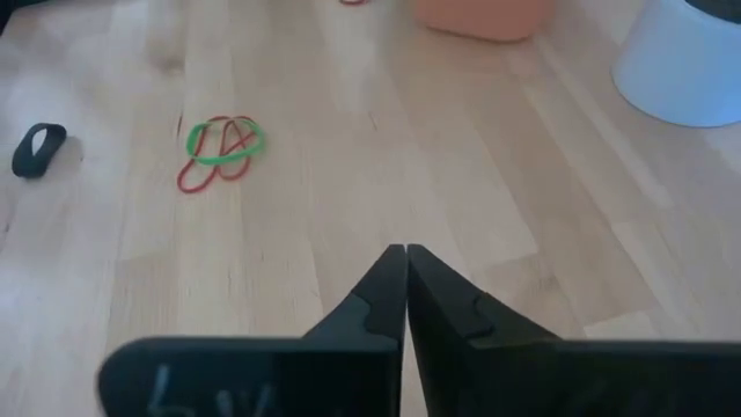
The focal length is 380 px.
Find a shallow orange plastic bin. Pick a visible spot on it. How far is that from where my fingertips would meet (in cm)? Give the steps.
Where the fingertips would meet: pixel (405, 271), depth ≈ 10.9 cm
Shallow orange plastic bin: pixel (490, 19), depth ≈ 31.1 cm
Forward = object depth - fingertip depth = 31.1 - 10.9 = 20.2 cm
Right of the fingertips ≈ 9.1 cm
Down from the fingertips ≈ -17.5 cm
Distance = sqrt(forward^2 + right^2 + down^2) = sqrt(20.2^2 + 9.1^2 + (-17.5)^2) = 28.2 cm
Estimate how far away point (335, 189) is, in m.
0.276
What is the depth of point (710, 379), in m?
0.034
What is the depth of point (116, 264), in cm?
26.6
